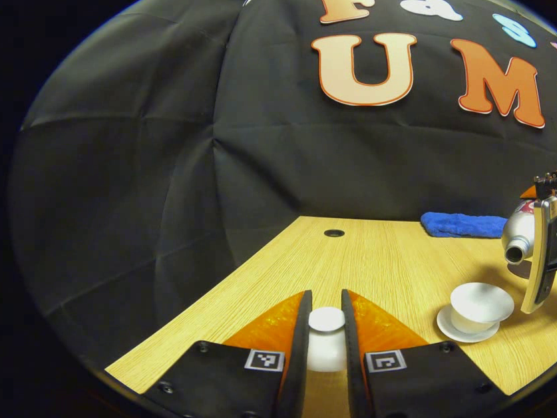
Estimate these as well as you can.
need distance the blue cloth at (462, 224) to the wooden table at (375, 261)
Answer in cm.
30.4 cm

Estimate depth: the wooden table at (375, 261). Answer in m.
0.363 m

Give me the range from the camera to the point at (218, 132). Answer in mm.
604 mm

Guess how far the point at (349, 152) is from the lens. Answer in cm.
54.9 cm

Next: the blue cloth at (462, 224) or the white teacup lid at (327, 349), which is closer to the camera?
the white teacup lid

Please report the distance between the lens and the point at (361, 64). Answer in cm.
44.3 cm

